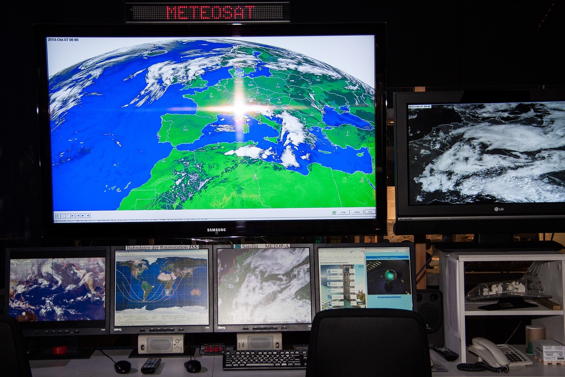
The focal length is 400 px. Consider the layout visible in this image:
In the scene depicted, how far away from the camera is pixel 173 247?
6.34 ft

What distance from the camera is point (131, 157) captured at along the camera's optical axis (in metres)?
1.98

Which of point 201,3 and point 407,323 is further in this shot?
point 201,3

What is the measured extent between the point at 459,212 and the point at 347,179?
0.57 m

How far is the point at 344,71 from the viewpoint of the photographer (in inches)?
80.2

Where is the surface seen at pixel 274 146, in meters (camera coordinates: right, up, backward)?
(-0.04, 0.21, -2.00)

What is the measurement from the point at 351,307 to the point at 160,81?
1.47 meters

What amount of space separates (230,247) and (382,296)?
2.54ft

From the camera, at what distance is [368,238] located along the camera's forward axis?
219cm

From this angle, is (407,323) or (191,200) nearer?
(407,323)

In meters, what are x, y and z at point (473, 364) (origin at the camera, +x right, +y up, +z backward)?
(0.82, -0.75, -1.70)

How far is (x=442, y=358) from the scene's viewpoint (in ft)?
5.94

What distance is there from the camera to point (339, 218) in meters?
2.01

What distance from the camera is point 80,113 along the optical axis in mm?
1981

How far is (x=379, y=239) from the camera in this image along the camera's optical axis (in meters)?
2.17

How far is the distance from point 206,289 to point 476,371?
1237mm

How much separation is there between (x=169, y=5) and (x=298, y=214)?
128 cm

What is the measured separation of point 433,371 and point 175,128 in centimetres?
161

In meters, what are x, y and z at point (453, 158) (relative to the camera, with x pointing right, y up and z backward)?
(0.84, 0.15, -1.93)

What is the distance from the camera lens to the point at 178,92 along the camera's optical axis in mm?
2000

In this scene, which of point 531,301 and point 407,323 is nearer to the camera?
point 407,323
